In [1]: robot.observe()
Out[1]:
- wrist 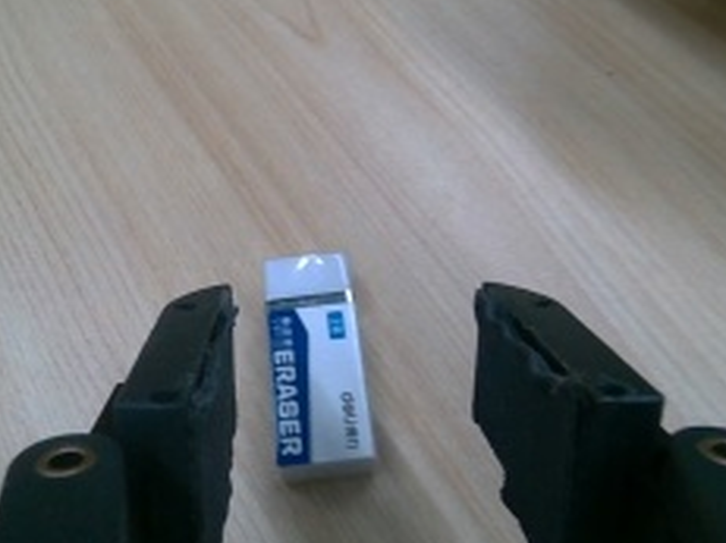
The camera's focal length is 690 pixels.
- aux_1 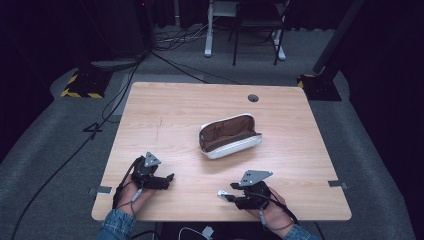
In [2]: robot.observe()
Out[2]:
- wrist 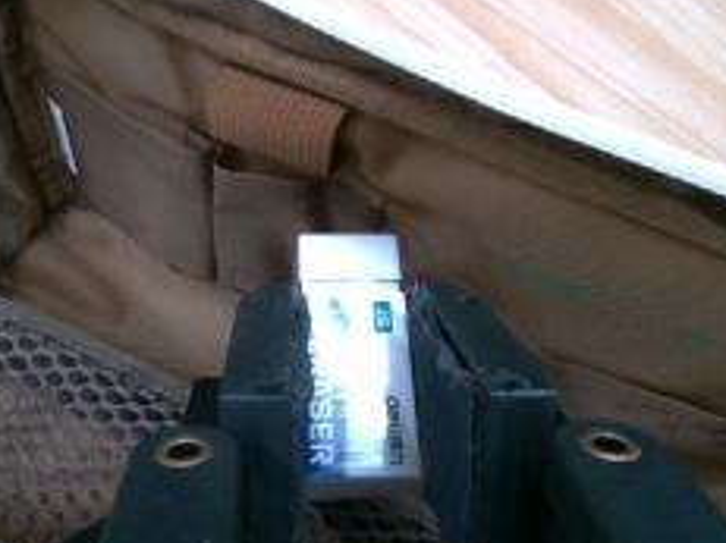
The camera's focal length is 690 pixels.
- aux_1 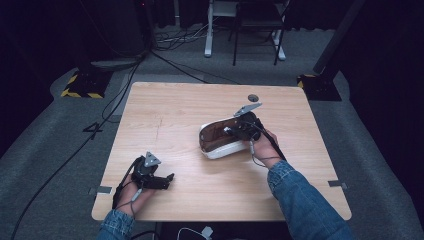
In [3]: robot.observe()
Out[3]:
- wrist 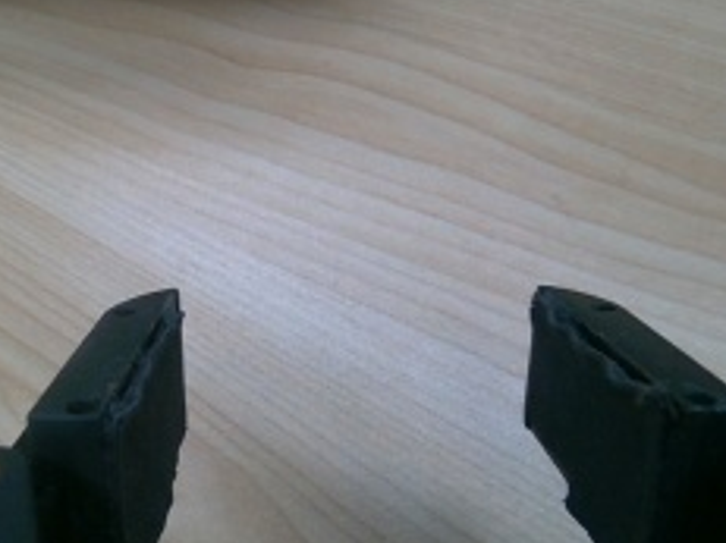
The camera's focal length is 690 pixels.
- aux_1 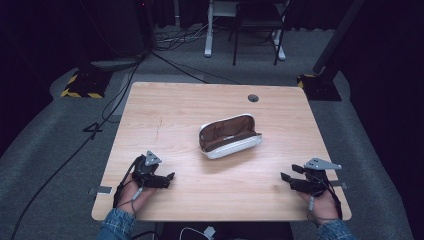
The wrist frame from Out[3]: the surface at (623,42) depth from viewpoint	202 mm
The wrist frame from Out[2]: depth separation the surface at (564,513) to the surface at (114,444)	53 mm
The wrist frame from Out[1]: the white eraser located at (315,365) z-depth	124 mm
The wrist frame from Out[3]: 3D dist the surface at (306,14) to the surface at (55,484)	177 mm
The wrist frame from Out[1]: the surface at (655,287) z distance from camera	146 mm
